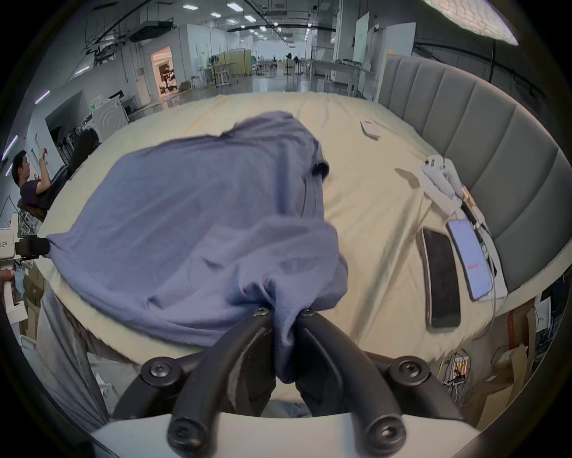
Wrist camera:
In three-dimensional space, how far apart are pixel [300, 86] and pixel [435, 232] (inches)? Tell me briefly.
In the real scene, pixel [300, 86] and pixel [435, 232] are separated by 179.9 inches, point to point.
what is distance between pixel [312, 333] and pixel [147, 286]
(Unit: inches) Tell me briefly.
Between pixel [312, 333] and pixel [147, 286], the distance is 8.4 inches.
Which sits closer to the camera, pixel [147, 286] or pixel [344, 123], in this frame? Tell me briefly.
Comparing pixel [147, 286] with pixel [344, 123], the nearer to the camera is pixel [147, 286].
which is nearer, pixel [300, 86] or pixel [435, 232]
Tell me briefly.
Of pixel [300, 86] and pixel [435, 232], nearest the camera position is pixel [435, 232].
